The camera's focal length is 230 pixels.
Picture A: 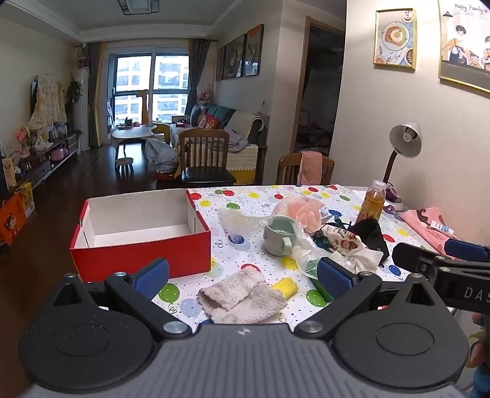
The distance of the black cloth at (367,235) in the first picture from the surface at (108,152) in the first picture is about 176.0 inches.
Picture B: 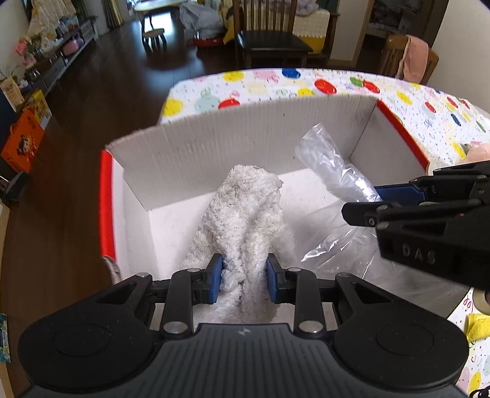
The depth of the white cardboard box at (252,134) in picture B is 8.4 inches.
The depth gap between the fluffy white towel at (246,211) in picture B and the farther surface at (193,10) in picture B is 56.3 inches.
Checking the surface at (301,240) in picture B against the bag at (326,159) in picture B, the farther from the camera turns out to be the surface at (301,240) in picture B.
